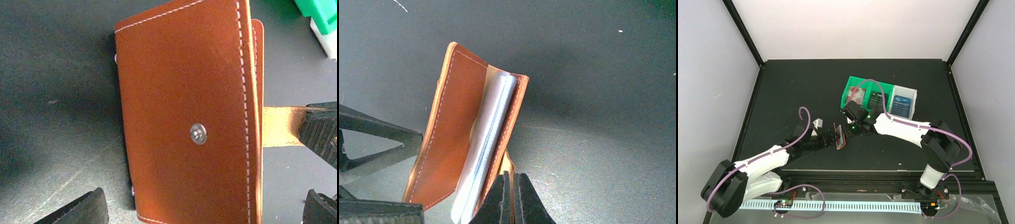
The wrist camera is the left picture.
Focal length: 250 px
Q1. Tell me whether the jaws would still fall short of the thin tan strap at (280, 127) once pushed 53 millimetres along their axis.
A1. no

Q2. how much further forward from the gripper tips to the metal snap stud at (198, 132)
A2. ~14 millimetres

Q3. By how much, and which way, is the thin tan strap at (280, 127) off to the side of the gripper?
A3. 36 millimetres right

Q4. alignment move for the metal snap stud at (198, 132)?
A4. 3 millimetres left, then 24 millimetres up

